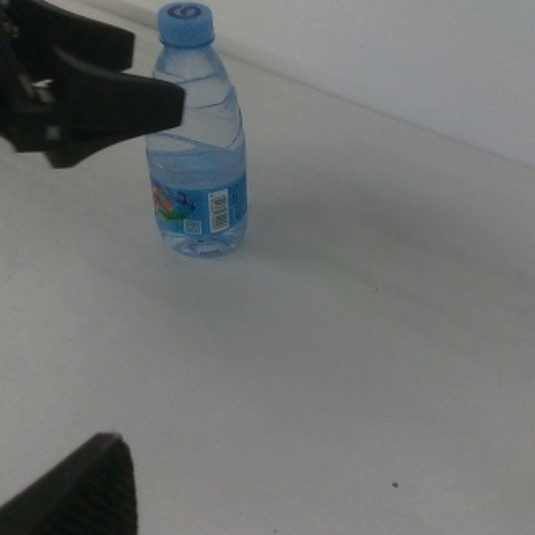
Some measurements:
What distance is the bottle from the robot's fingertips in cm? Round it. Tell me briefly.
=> 37cm in a straight line.
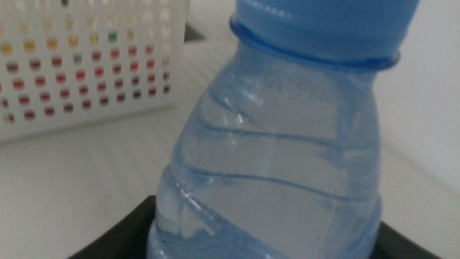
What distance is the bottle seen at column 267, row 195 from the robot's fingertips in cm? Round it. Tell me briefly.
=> 12cm in a straight line.
